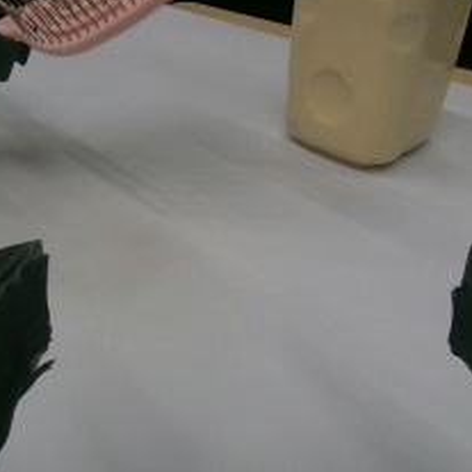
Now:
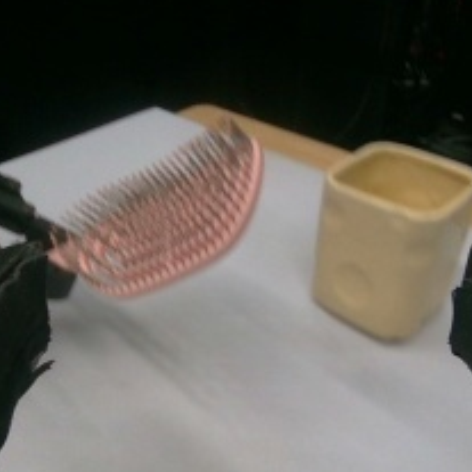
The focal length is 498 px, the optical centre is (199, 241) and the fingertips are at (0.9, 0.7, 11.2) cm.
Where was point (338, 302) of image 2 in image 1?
[313, 124]
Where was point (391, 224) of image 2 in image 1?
out of view
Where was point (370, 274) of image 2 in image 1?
[348, 77]
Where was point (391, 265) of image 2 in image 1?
[372, 56]
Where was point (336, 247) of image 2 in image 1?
[310, 51]
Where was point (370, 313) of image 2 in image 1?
[349, 133]
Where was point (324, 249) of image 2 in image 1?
[298, 57]
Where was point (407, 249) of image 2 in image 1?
[391, 26]
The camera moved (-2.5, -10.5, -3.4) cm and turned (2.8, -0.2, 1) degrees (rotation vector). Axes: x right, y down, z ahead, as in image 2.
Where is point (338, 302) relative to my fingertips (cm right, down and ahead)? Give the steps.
Match in image 1: (313, 124)
Lens distortion: small
With the camera's turn undone = (313, 124) rotated by (-2.8, 0.2, -1) degrees = (312, 147)
Shift in y = 147 − 302 = -155 px
Pixels from centre = 147 − 241 = -94 px
Depth = (focal length × move down − pixels from centre × move ahead) / shift = (498 × (-10.5) − (-94) × (-3.4)) / (-155) = (-5229 − 319.6) / (-155) = -5548.6 / (-155) = 35.8 cm
Right of the camera = (x − centre x) × depth / focal length = (338 − 199) × 35.8 / 498 = 10.0 cm
Down from the camera = (y − centre y) × depth / focal length = (302 − 241) × 35.8 / 498 = 4.4 cm
From the fingertips = (right, down, depth) − fingertips = (10.0, 4.4, 35.8) − (0.9, 0.7, 11.2) = (9.1, 3.7, 24.6) cm
Between the fingers? no
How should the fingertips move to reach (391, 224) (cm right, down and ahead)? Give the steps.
Match in image 1: out of view, so can't triangulate
Depth by eye ≈ 29.4 cm
Right of the camera = (x − centre x) × depth / focal length = (391 − 199) × 29.4 / 498 = 11.3 cm
Down from the camera = (y − centre y) × depth / focal length = (224 − 241) × 29.4 / 498 = -1.0 cm
From the fingertips = (right, down, depth) − fingertips = (11.3, -1.0, 29.4) − (0.9, 0.7, 11.2) = (10.4, -1.7, 18.2) cm
Between the fingers? no
